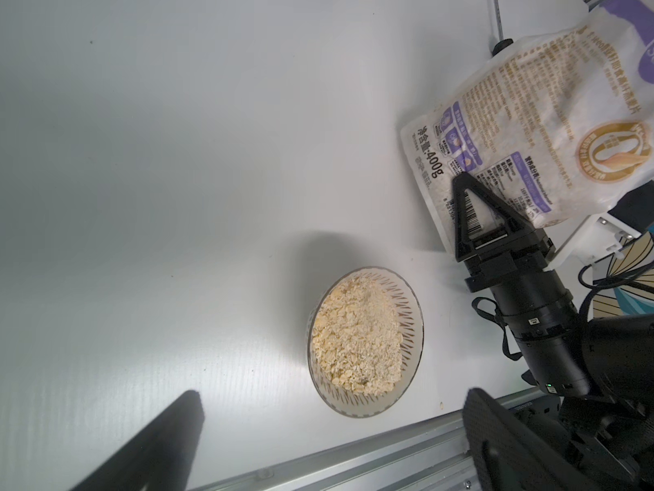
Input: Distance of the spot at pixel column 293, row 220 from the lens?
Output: 26.0 centimetres
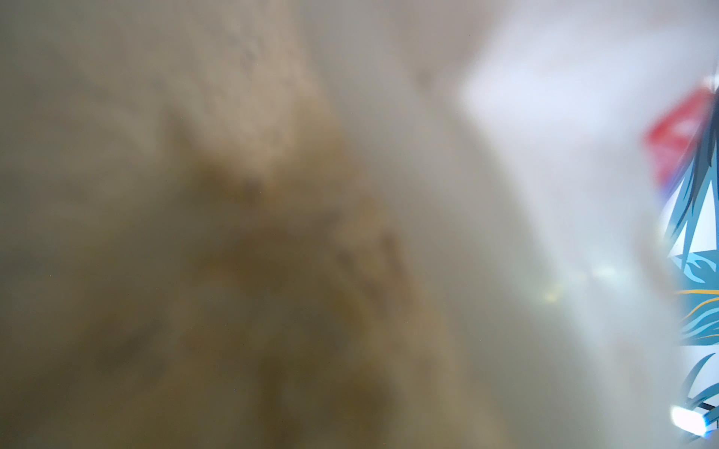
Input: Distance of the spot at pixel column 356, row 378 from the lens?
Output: 9.8 centimetres
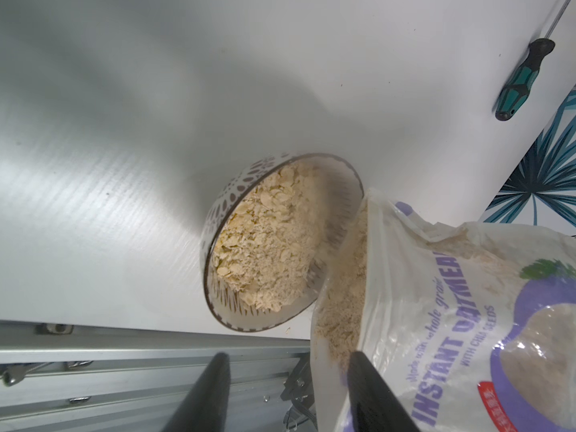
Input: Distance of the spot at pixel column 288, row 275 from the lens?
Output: 18.5 centimetres
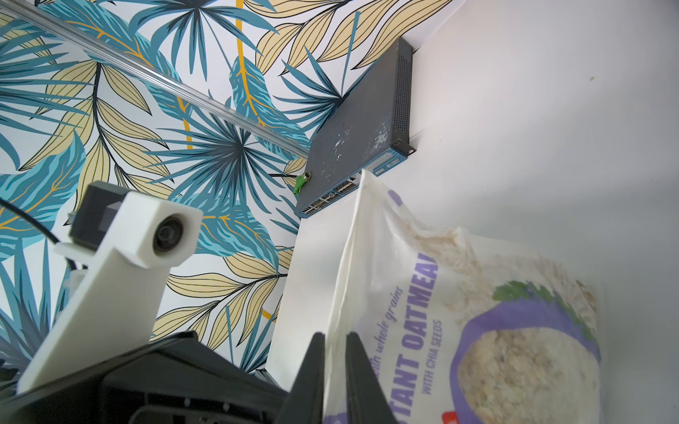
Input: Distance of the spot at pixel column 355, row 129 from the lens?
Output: 56.8 centimetres
